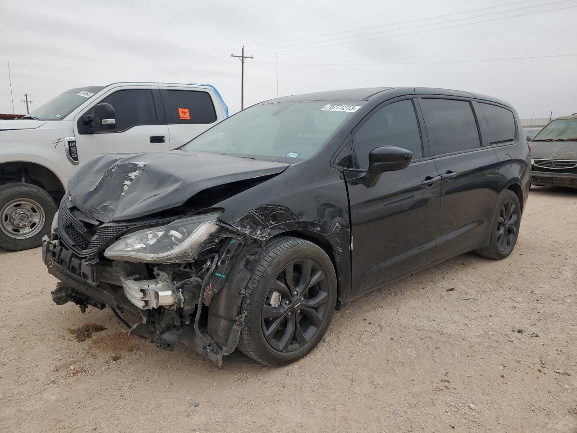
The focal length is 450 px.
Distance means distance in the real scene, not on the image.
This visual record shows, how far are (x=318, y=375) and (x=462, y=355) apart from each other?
3.30ft

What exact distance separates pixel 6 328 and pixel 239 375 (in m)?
1.89

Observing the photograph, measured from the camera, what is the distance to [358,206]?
3.08m

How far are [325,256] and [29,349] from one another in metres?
2.10

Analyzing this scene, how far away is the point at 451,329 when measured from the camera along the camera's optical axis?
3.39 meters

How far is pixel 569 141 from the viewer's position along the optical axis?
9883 millimetres

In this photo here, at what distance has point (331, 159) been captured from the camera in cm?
302

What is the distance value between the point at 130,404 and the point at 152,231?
0.98 meters

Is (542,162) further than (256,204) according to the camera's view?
Yes

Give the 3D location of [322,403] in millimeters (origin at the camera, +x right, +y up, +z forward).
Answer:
(191, -1046, 2516)

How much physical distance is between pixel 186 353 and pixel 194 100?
4831 millimetres

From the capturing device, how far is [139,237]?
2398 millimetres

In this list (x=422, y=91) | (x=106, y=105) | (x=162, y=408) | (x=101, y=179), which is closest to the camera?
(x=162, y=408)

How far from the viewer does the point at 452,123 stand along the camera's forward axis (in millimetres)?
4059

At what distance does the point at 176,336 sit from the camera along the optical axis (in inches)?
98.0

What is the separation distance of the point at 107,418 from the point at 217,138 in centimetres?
238

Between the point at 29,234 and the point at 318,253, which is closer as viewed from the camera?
the point at 318,253

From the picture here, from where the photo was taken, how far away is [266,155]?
3.28m

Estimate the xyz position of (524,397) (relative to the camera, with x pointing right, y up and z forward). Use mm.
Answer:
(1346, -1030, 2557)

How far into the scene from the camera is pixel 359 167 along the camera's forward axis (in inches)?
124

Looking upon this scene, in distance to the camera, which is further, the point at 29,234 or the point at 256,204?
the point at 29,234

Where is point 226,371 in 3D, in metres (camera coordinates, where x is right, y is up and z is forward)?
(-0.39, -0.97, 2.81)

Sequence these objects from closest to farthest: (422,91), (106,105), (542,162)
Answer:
(422,91)
(106,105)
(542,162)
